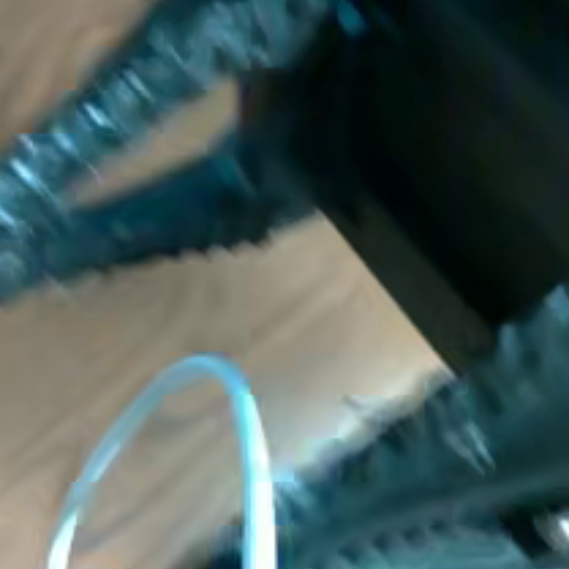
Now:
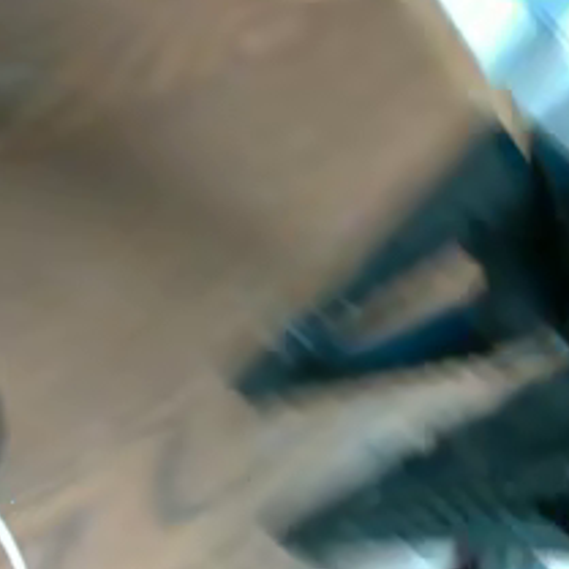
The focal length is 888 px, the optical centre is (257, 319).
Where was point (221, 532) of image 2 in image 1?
[133, 551]
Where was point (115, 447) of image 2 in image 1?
[9, 484]
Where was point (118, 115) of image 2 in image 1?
out of view
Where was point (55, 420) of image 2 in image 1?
out of view
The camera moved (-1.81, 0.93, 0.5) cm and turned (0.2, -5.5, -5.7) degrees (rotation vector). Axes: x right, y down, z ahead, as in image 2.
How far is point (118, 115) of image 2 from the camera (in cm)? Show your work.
Same point in image 1: out of view, so can't triangulate
Estimated depth ≈ 57.0 cm
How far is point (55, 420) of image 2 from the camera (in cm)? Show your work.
Same point in image 1: out of view, so can't triangulate
Estimated depth ≈ 45.6 cm
